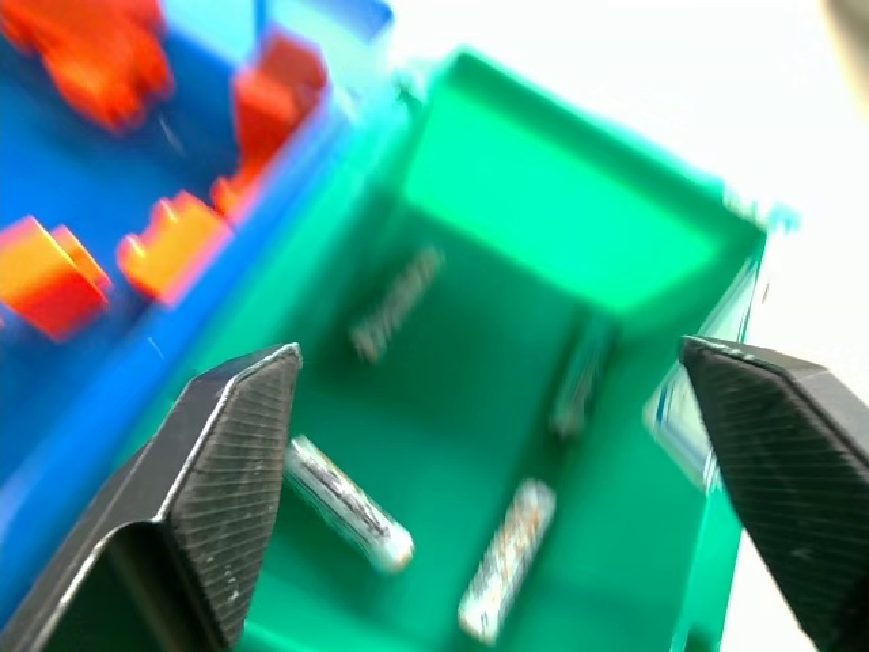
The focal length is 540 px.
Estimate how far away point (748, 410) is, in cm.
7.8
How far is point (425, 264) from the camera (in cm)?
25.1
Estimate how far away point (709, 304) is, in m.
0.20
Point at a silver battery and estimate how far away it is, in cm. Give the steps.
Position in the image: (318, 481)
Edges: (329, 523), (360, 489)
Size in the image = sqrt((360 - 329)^2 + (523 - 489)^2) = 46 px
Real size ≈ 1.6 cm
Depth = focal length * real size / size in the image = 540 * 1.6 / 46 = 18.8 cm
